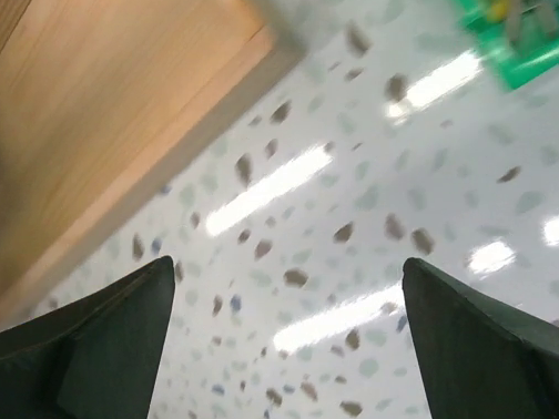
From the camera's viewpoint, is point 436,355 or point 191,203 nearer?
point 436,355

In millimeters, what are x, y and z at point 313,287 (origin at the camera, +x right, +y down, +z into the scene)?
(29, 67, 372)

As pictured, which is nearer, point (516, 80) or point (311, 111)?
point (516, 80)

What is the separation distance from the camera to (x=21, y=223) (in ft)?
1.691

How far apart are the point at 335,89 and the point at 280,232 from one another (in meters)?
0.126

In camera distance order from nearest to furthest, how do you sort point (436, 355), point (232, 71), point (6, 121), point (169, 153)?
point (436, 355), point (232, 71), point (169, 153), point (6, 121)

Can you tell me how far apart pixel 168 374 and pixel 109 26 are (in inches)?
13.98

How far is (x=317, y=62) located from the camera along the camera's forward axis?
12.87 inches

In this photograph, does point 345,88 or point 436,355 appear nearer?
point 436,355

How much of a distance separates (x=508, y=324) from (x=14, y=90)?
0.525m

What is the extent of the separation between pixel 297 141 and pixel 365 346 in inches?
7.08

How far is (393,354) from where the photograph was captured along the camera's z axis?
354 millimetres

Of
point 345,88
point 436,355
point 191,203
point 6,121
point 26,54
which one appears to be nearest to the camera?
point 436,355

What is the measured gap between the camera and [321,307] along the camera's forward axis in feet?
1.226

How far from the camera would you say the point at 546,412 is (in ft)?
0.210

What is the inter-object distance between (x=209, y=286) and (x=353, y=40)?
0.255 meters

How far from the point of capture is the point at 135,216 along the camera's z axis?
0.442 meters

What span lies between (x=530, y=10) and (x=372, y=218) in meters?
0.169

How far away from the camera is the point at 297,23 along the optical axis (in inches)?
12.85

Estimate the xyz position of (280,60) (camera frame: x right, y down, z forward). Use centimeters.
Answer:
(0.1, -10.5, 30.9)

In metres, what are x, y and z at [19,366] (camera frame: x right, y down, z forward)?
(-0.039, 0.024, 0.066)

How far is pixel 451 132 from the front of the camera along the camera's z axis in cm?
29.7

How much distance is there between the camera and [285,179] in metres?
0.360
